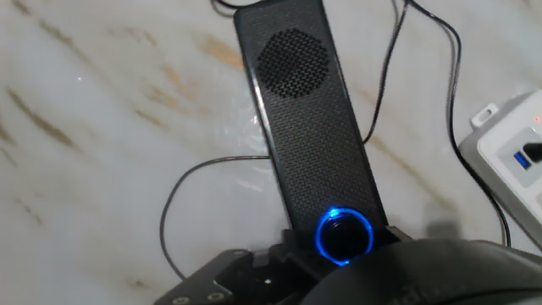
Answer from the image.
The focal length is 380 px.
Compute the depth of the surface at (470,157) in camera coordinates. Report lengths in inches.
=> 11.1in.
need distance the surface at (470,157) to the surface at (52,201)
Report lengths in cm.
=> 31.7cm.
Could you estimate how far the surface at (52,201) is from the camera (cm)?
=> 29.6cm.
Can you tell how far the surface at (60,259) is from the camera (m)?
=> 0.293m.
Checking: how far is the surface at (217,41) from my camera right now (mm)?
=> 304mm.
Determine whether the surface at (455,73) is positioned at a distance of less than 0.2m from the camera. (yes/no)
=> No.
